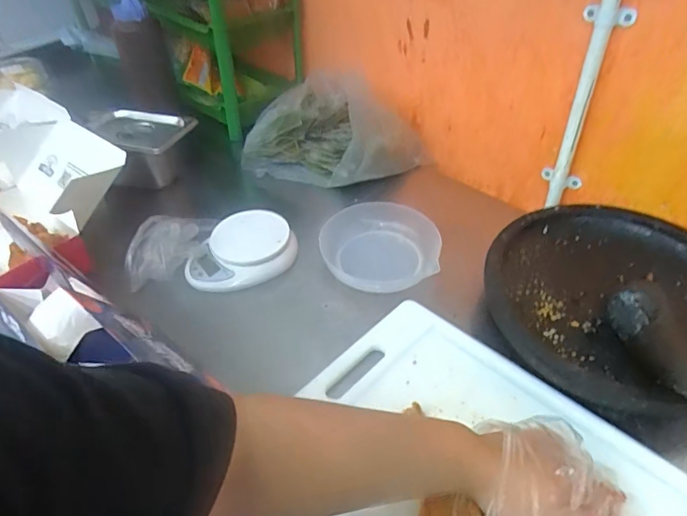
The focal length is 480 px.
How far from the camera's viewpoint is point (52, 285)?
22.84 inches

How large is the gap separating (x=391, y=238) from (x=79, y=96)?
32.49 inches

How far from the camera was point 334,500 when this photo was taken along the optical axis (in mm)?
338

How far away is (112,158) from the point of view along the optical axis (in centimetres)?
65.6

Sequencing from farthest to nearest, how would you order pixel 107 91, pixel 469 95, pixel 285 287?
pixel 107 91 > pixel 469 95 > pixel 285 287

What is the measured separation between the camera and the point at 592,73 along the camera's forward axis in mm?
618

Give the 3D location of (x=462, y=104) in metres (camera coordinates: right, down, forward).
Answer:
(0.202, -0.260, 0.813)

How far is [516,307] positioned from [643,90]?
0.327m

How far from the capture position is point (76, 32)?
41.63 inches

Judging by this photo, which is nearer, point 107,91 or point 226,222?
point 226,222

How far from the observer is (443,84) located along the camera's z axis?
809 millimetres

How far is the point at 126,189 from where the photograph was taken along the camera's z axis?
0.805m

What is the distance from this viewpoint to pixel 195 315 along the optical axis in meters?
0.626

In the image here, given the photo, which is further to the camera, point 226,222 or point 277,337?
point 226,222

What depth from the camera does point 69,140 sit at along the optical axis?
69.8 centimetres

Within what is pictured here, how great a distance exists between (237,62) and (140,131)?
0.305 metres

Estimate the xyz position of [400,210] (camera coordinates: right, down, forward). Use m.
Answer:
(0.083, -0.069, 0.698)

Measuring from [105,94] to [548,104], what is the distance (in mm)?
897

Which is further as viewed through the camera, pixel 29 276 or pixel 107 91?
pixel 107 91

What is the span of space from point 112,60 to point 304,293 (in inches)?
29.93

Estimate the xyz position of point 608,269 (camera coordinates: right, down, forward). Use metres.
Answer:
(0.333, 0.014, 0.602)

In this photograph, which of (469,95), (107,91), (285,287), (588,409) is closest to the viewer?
(588,409)

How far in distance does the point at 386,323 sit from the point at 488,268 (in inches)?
5.34
